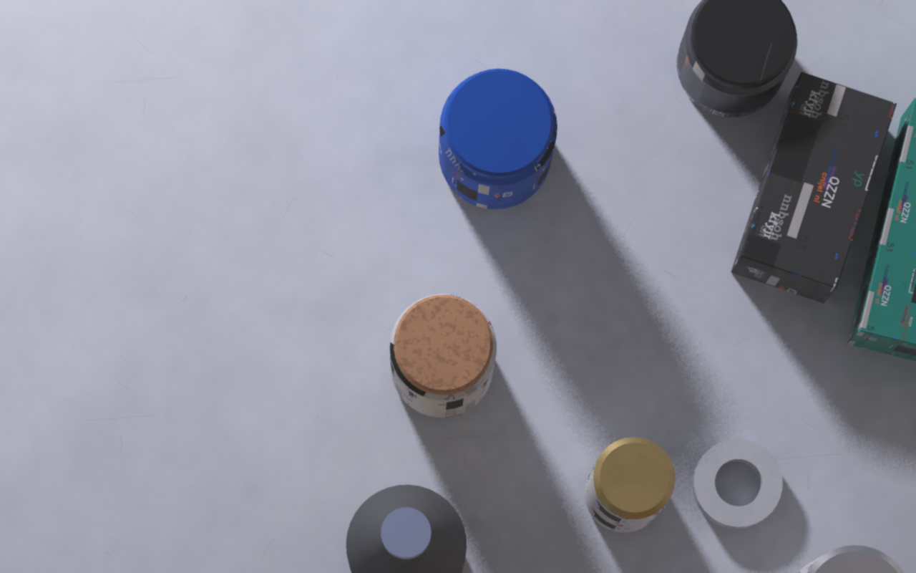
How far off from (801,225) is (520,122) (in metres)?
0.204

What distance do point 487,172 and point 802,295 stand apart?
258 millimetres

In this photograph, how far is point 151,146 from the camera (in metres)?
2.584

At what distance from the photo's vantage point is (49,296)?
2.570 metres

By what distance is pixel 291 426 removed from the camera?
2560mm

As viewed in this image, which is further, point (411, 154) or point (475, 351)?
point (411, 154)

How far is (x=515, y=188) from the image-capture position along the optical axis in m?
2.500

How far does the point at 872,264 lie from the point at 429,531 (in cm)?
43.4

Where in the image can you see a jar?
[442,355]

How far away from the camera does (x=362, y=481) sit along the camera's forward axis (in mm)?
2555

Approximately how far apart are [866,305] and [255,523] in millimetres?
438

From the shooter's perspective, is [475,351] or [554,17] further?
[554,17]

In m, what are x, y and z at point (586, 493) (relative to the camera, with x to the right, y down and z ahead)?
(0.086, 0.138, 2.523)

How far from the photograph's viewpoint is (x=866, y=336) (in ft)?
8.256

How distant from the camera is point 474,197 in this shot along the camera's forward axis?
8.339ft

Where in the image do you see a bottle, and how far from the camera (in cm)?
(406,533), 225.0 cm

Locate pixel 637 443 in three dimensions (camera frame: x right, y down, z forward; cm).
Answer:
(11.6, 10.1, 242.6)

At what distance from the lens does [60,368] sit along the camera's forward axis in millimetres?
2563

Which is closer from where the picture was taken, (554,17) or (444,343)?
(444,343)
